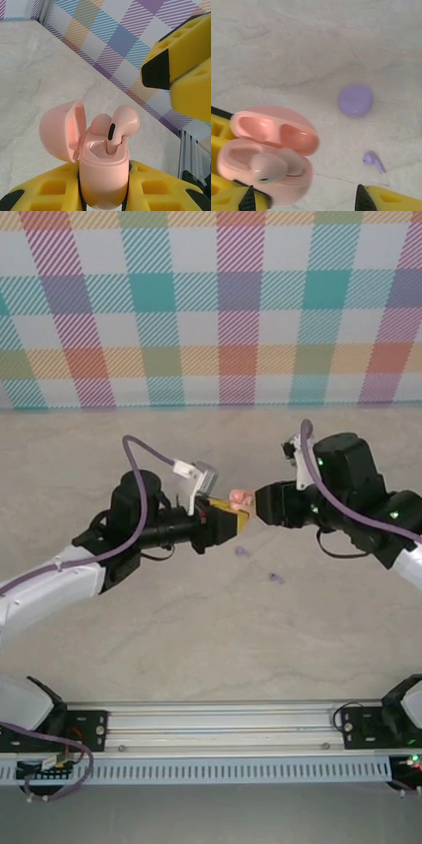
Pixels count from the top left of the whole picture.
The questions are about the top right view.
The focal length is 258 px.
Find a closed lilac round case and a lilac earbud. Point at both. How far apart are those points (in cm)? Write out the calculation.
Closed lilac round case: pixel (355, 100), depth ≈ 36.7 cm
Lilac earbud: pixel (370, 158), depth ≈ 33.9 cm
Difference in the image plane ≈ 7.8 cm
Depth difference = 36.7 - 33.9 = 2.8 cm
Straight-line distance = √(difference in the image plane² + depth difference²) = √(7.8² + 2.8²) = 8.3 cm
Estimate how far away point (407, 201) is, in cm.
7.4
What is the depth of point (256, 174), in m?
0.11
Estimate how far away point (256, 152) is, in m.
0.13
